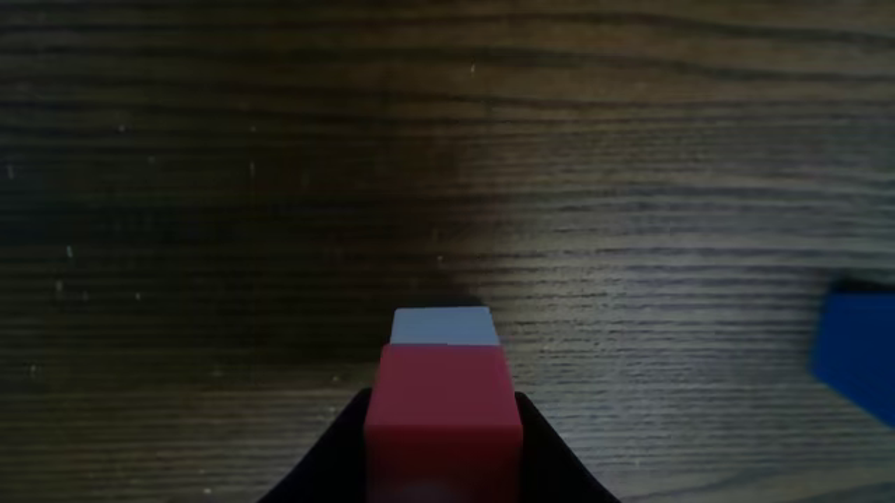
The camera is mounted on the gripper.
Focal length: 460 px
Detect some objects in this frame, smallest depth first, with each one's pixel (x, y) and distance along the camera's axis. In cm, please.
white block: [446, 326], 11.0 cm
blue block: [855, 347], 11.9 cm

